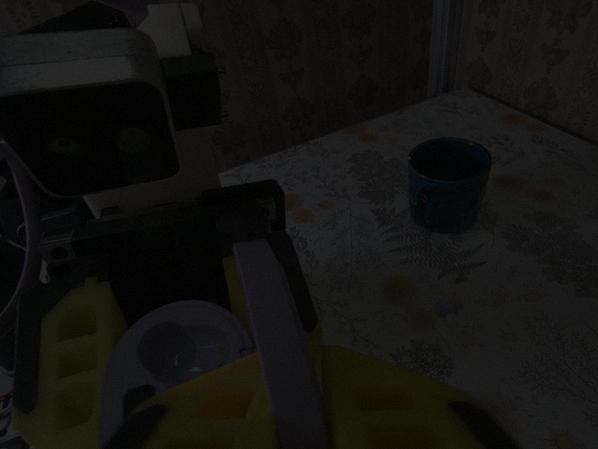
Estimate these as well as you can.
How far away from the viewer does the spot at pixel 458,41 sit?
roughly 71.1 cm
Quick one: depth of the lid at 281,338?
roughly 6.8 cm
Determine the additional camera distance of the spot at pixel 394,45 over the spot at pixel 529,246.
roughly 29.3 cm
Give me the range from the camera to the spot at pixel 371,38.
roughly 67.9 cm
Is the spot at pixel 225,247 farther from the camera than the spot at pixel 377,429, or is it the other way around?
the spot at pixel 225,247
